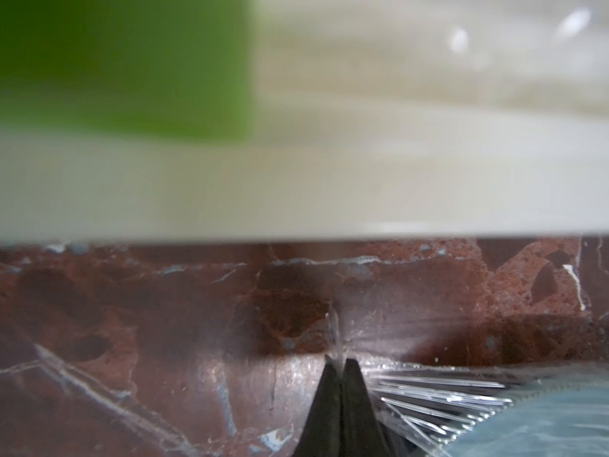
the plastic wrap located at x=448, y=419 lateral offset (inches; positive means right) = 1.8
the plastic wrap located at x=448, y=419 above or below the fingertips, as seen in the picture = below
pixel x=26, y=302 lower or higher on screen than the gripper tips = higher
